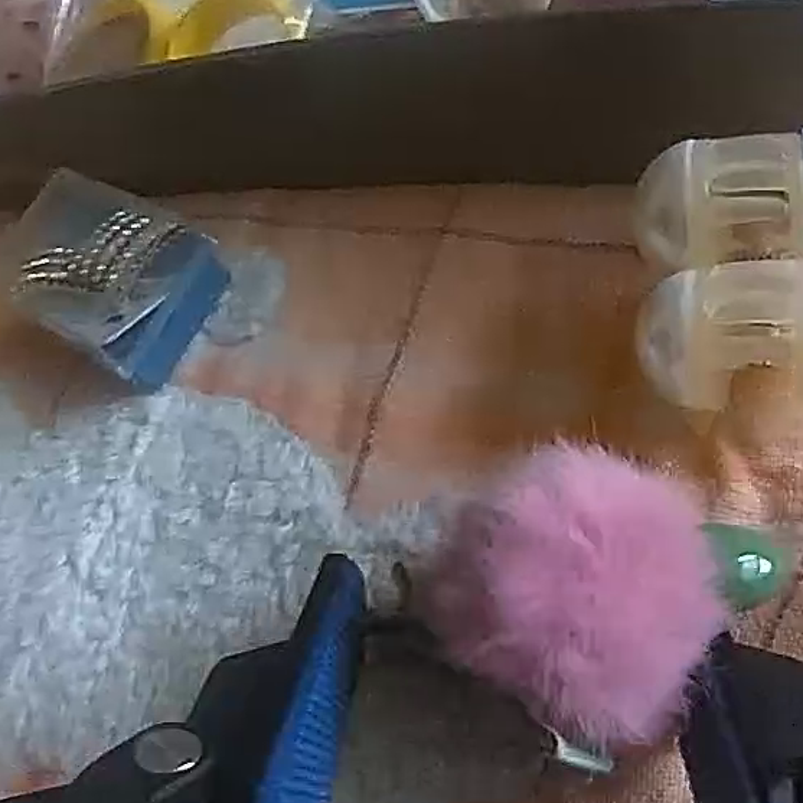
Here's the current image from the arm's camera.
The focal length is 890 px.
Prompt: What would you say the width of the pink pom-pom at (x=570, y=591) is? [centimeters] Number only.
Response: 3.4

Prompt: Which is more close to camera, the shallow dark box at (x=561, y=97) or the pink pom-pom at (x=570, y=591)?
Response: pink pom-pom

